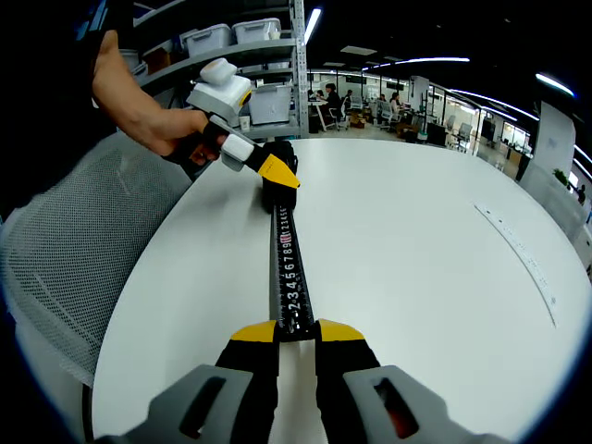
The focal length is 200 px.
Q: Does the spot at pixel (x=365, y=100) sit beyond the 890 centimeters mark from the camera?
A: no
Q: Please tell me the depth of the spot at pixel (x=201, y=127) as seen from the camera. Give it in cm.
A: 19.3
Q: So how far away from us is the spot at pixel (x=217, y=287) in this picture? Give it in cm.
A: 17.4
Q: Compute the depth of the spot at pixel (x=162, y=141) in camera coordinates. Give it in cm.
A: 19.3
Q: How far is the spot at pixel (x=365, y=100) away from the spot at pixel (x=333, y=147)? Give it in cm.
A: 593.4
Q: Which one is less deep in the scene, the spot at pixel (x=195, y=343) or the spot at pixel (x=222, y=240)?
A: spot at pixel (x=195, y=343)
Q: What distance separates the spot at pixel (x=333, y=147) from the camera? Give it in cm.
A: 51.9
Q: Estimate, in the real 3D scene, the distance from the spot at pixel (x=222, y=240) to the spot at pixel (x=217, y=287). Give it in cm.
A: 7.1
